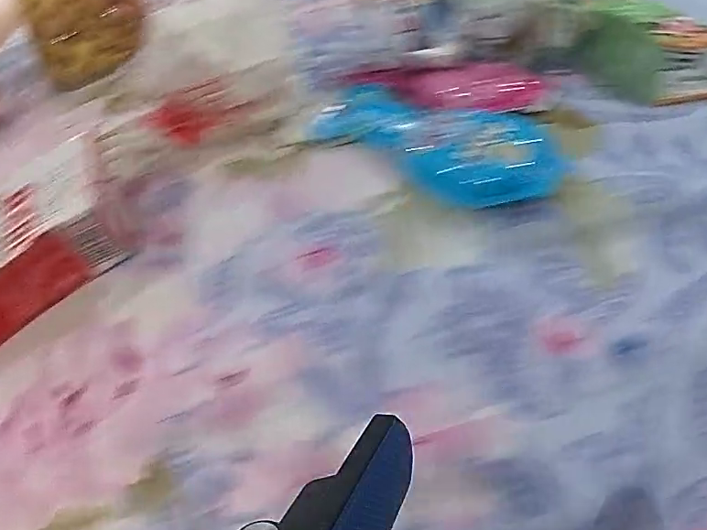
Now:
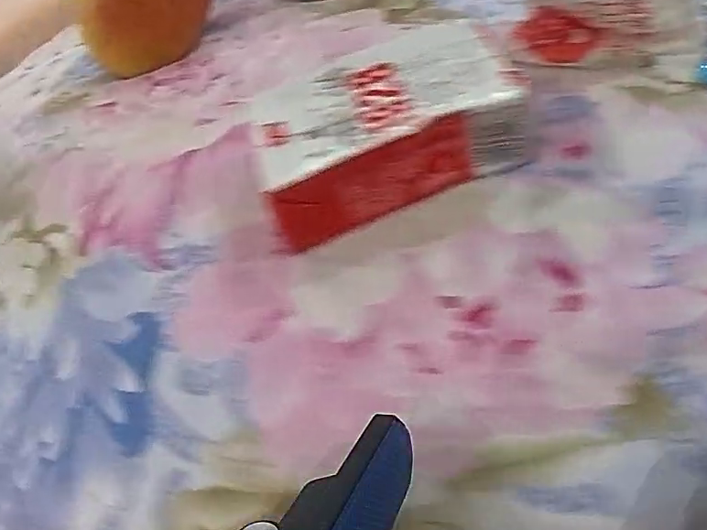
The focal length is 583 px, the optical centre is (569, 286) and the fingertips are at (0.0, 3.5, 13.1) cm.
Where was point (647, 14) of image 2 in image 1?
[224, 90]
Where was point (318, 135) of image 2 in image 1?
out of view
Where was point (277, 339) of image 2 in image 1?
out of view
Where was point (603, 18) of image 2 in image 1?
[199, 100]
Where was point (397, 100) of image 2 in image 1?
[27, 219]
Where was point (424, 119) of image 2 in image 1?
[32, 238]
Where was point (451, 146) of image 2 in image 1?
[63, 254]
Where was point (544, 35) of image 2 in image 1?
[172, 121]
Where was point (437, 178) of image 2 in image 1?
[63, 281]
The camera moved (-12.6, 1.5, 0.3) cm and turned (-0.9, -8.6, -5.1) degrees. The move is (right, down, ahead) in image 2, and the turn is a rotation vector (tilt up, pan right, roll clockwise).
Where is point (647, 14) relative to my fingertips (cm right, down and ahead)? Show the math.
Same point in image 1: (224, 90)
Lens distortion: too large to triangulate
Depth ≈ 22.0 cm
Right of the camera ≈ 3.2 cm
Down from the camera ≈ -11.2 cm
From the fingertips = (right, down, depth) − fingertips = (3.2, -11.2, 22.0) − (0.0, 3.5, 13.1) = (3.2, -14.7, 8.9) cm
Between the fingers? no
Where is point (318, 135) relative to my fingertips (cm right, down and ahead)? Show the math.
Same point in image 1: out of view, so can't triangulate
Depth ≈ 16.4 cm
Right of the camera ≈ -7.8 cm
Down from the camera ≈ -4.7 cm
From the fingertips = (right, down, depth) − fingertips = (-7.8, -4.7, 16.4) − (0.0, 3.5, 13.1) = (-7.8, -8.2, 3.3) cm
Between the fingers? no
